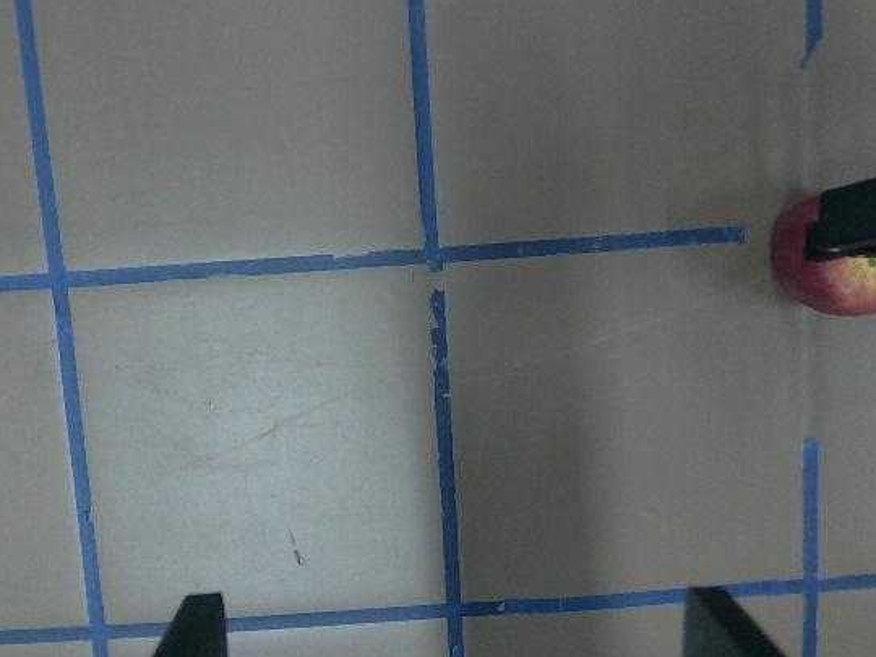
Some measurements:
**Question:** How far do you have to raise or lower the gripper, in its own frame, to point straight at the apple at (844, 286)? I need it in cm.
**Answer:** Up by 5.6 centimeters

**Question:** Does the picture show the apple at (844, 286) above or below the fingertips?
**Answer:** Above

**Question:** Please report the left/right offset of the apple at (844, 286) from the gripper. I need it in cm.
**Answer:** Right by 23.8 centimeters

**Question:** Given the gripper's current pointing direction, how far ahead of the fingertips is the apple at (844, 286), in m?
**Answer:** Approximately 0.268 meters

